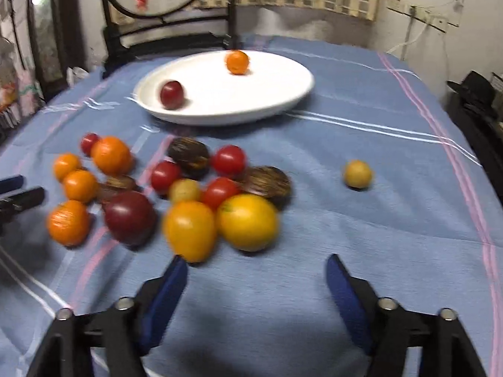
> If every pixel's y is replaced by the image height minus y, which side of the small red fruit @ (91, 138) does the dark red fruit @ (172, 96) land on, right or left?
(A) right (B) left
A
> After a 90-degree clockwise rotation of the image, is the dark red fruit @ (172, 96) positioned below or above the small red fruit @ (91, 138)?
(A) below (B) above
A
